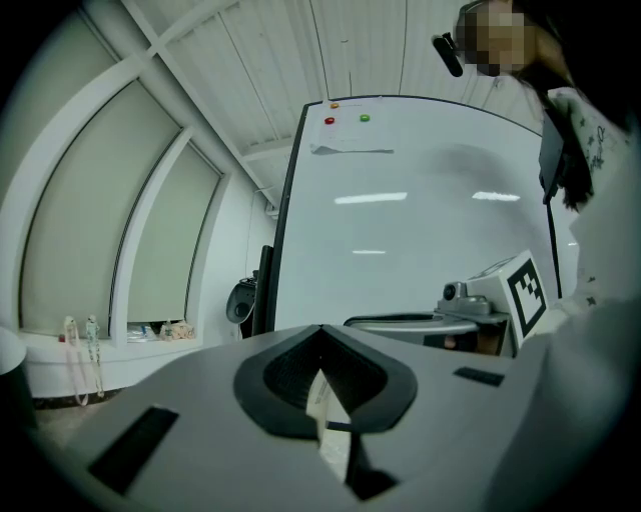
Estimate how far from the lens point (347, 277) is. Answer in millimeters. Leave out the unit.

236

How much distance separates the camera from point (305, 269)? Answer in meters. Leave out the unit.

0.259

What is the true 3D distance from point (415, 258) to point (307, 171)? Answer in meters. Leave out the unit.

0.280

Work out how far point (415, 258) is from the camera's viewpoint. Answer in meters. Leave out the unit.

0.210

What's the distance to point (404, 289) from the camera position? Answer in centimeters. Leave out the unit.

20.5

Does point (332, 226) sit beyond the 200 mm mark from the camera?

yes

